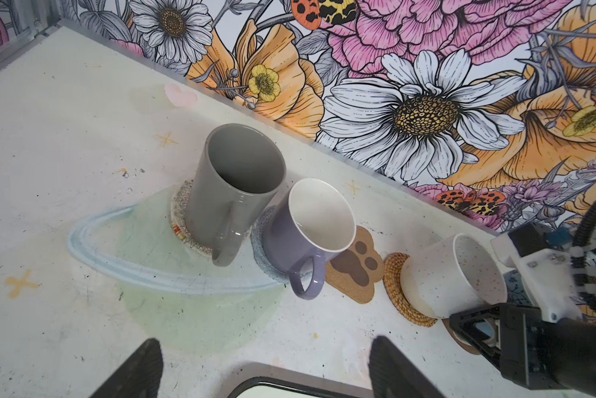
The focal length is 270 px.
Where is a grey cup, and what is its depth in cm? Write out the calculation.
Position in the image: (233, 154)
Endpoints: (194, 238), (261, 133)
Apparent size = sqrt((261 - 194)^2 + (238 - 133)^2) = 125 px
True size: about 13.0 cm
Depth = focal length * true size / apparent size = 270 * 13.0 / 125 = 28.1 cm
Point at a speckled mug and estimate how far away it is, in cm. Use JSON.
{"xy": [451, 277], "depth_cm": 32.9}
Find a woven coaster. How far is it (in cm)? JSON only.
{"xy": [393, 264], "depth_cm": 42.9}
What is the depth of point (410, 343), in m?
0.37
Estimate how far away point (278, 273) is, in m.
0.34
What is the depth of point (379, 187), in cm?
53.3
